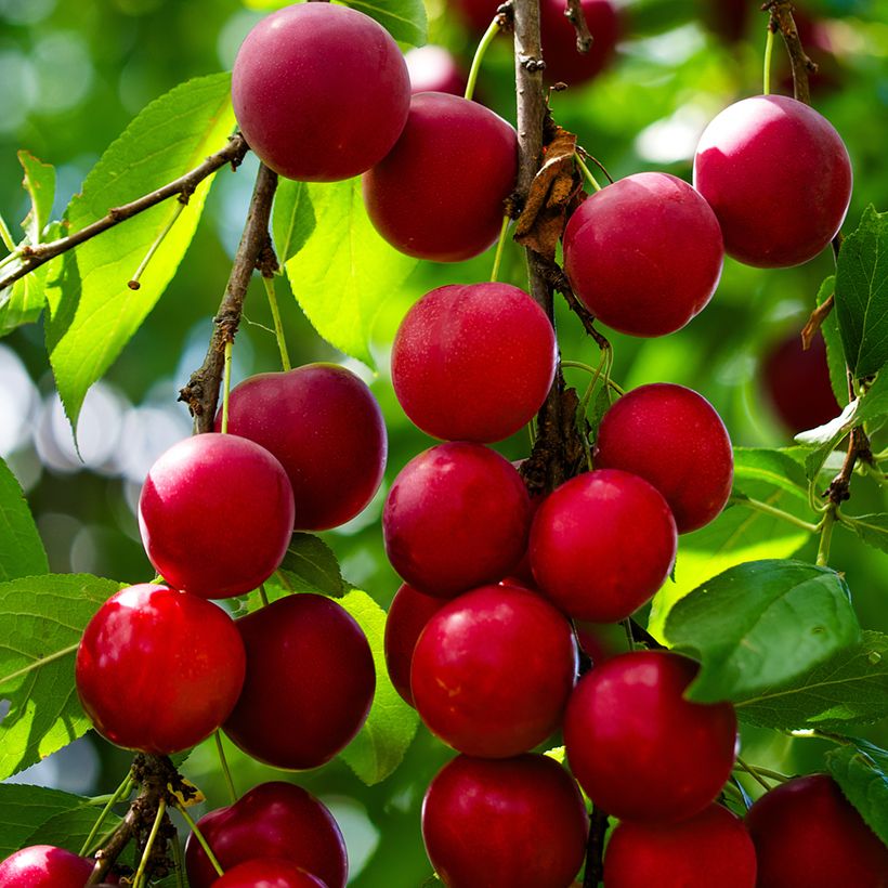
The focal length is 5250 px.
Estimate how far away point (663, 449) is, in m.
0.914
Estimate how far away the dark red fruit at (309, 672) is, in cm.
92.5
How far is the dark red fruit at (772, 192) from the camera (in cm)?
94.8
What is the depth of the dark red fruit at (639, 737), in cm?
88.2
